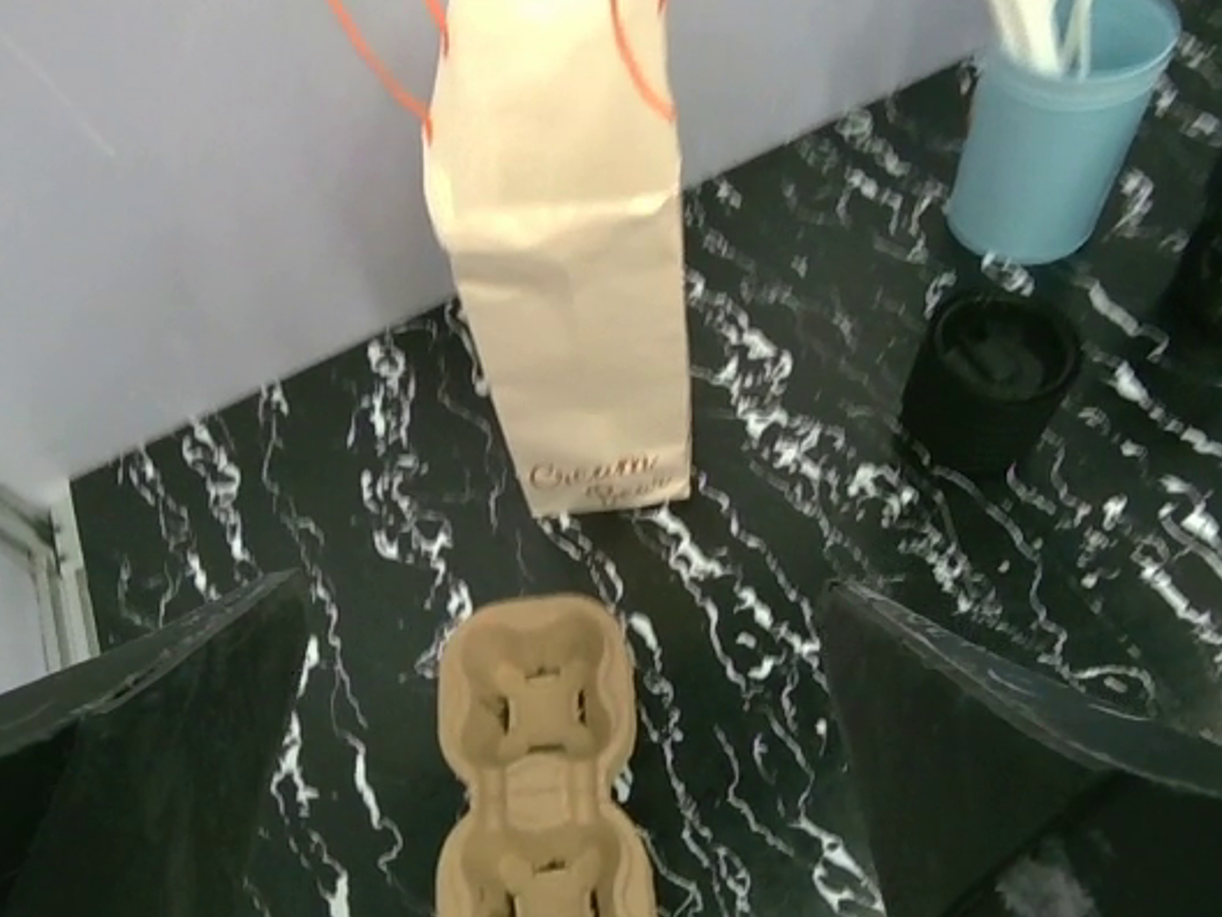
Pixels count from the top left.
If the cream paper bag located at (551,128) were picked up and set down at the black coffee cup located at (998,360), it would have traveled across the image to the right.
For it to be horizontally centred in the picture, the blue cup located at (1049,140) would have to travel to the left.
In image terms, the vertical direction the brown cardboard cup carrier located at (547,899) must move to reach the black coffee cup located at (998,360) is up.
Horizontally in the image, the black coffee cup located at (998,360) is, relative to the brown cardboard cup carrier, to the right.
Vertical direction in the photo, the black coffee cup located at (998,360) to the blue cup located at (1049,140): up.
